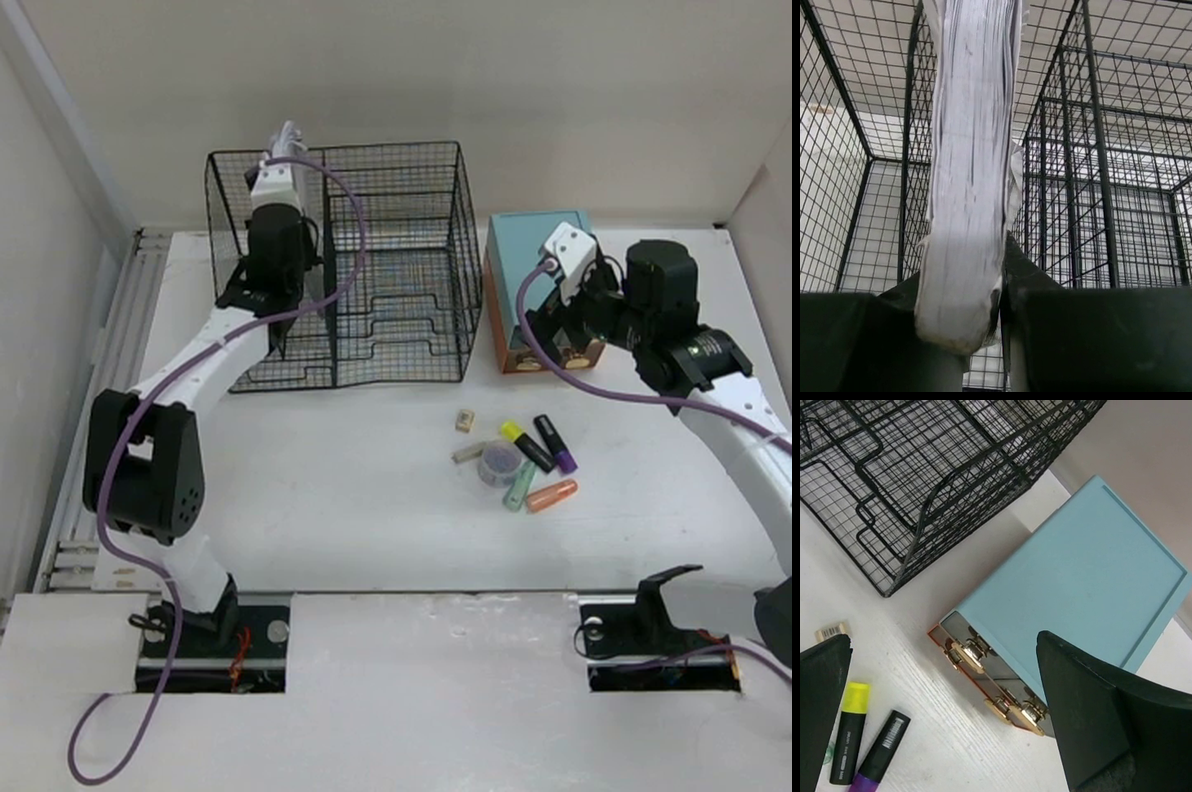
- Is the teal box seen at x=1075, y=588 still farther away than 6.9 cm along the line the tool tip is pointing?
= yes
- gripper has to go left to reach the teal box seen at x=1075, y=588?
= no
